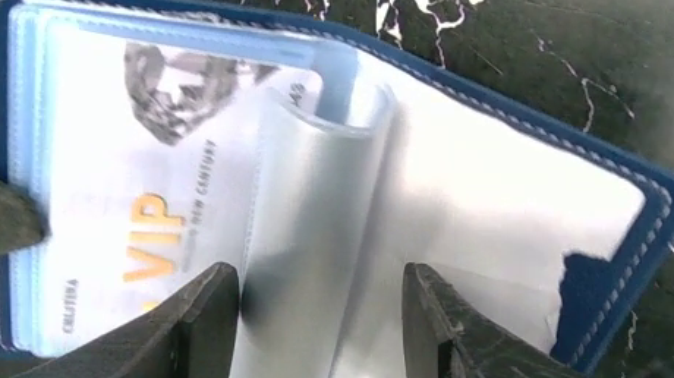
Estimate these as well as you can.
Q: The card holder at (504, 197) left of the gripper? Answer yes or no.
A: No
